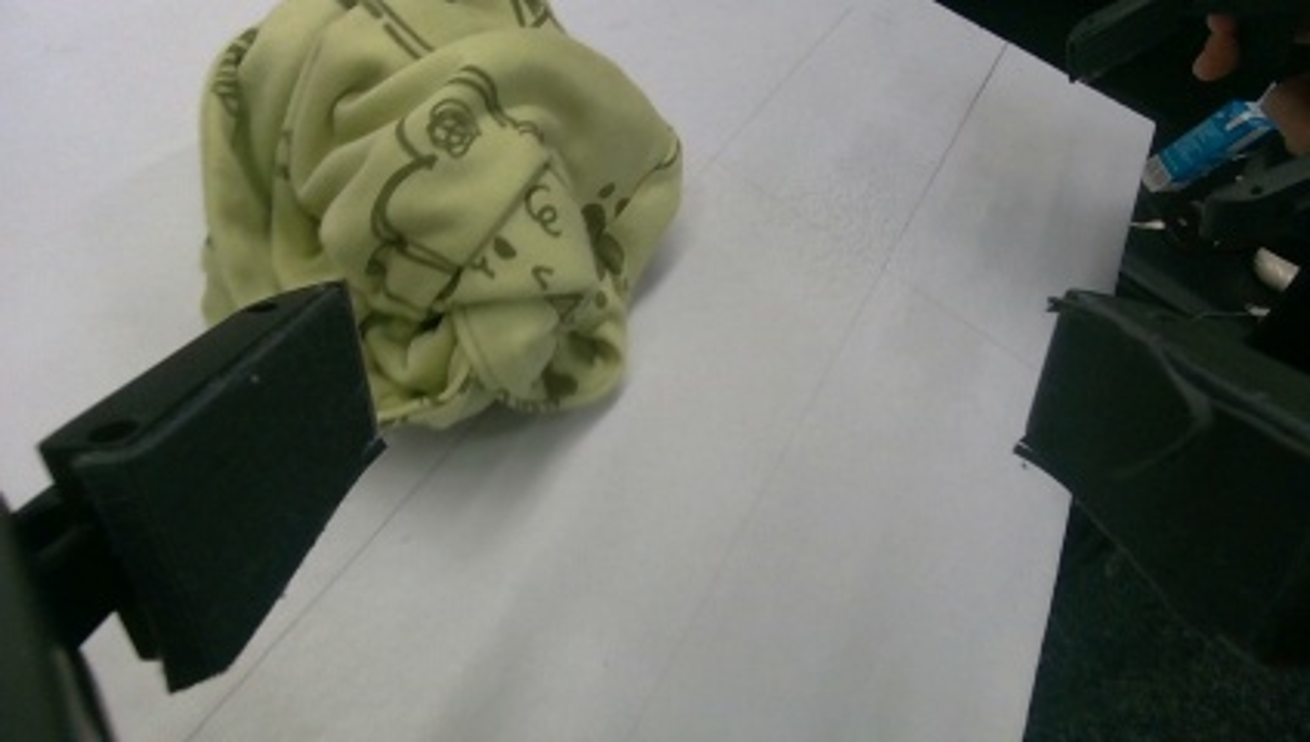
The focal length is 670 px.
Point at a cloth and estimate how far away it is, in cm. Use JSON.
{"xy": [449, 199], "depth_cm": 15.6}
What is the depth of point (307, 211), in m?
0.186
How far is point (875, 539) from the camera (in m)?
0.232
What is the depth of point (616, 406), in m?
0.232
